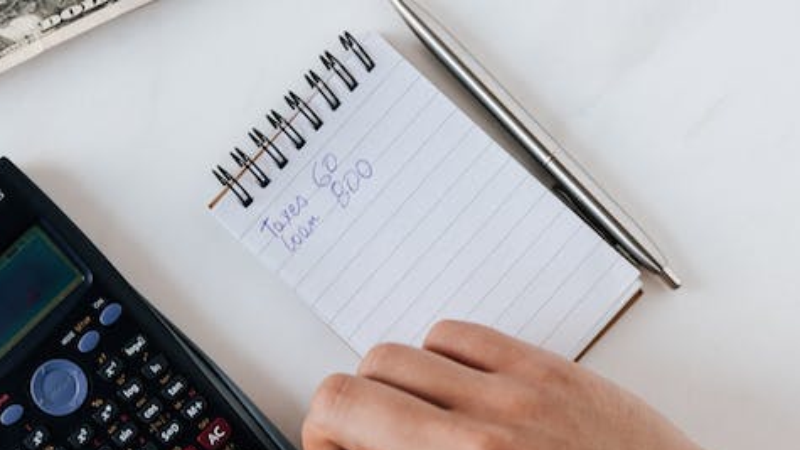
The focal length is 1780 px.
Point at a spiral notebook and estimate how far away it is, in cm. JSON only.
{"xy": [413, 213], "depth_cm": 60.6}
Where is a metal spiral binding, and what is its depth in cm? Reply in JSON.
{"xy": [288, 123], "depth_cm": 60.9}
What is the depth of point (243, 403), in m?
0.600
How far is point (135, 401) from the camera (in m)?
0.596
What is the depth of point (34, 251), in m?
0.600
